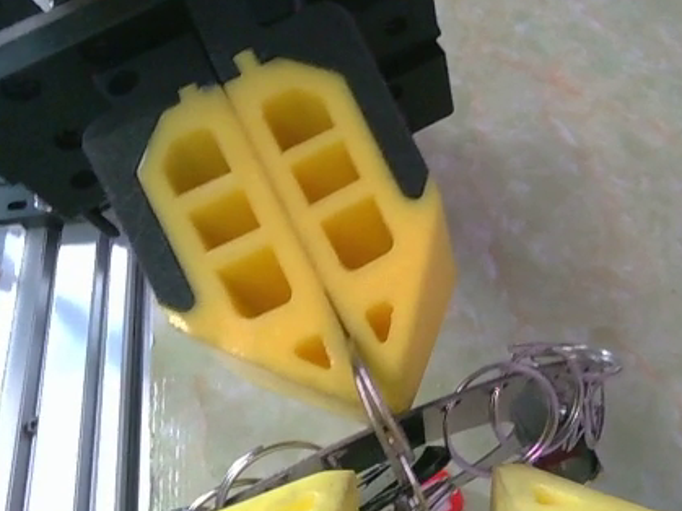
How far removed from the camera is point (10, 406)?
0.335 metres

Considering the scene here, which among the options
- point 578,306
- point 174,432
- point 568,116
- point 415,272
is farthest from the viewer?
point 568,116

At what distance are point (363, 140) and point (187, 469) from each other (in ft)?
0.809

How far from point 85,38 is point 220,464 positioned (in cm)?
23.6

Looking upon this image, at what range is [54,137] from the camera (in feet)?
0.450

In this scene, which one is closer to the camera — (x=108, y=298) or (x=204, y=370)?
(x=204, y=370)

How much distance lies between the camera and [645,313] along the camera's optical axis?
342mm

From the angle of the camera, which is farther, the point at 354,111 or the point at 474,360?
the point at 474,360

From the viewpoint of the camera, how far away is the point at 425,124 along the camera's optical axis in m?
0.176

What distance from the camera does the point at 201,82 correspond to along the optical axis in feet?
0.391

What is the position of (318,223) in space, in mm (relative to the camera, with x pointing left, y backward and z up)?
(4, -109, 5)

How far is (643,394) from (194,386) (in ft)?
0.765

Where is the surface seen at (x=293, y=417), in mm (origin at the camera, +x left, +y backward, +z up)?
(23, -321, -81)

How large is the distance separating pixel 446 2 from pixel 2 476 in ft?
1.405

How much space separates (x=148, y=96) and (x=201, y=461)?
23.4cm

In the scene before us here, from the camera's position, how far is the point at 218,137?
114 mm

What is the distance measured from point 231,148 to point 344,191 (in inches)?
0.84

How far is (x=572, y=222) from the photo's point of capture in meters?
0.377

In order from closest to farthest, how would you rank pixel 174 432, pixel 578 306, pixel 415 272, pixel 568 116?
pixel 415 272
pixel 174 432
pixel 578 306
pixel 568 116

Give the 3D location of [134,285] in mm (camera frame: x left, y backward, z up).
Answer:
(114, -369, -17)

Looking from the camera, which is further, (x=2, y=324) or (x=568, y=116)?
(x=568, y=116)

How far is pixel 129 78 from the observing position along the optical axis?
127mm

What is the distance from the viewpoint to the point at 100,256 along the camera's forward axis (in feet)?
1.247
